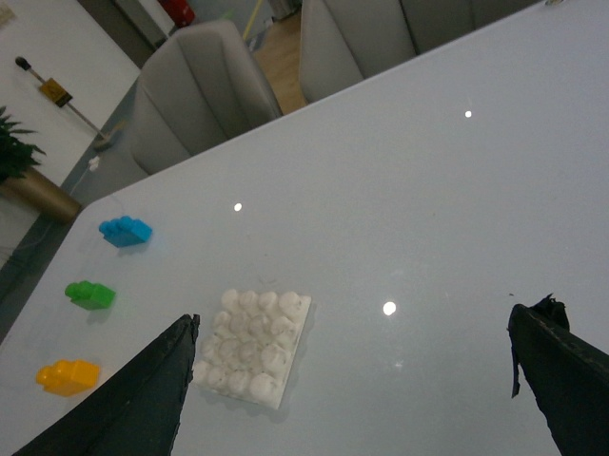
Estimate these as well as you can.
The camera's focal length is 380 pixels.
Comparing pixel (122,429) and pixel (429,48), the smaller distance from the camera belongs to pixel (122,429).
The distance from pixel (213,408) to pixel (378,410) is 197 mm.
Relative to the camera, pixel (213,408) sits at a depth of 435 mm.
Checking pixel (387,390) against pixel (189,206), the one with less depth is pixel (387,390).
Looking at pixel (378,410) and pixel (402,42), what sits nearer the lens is pixel (378,410).
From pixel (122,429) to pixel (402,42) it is 862 mm.
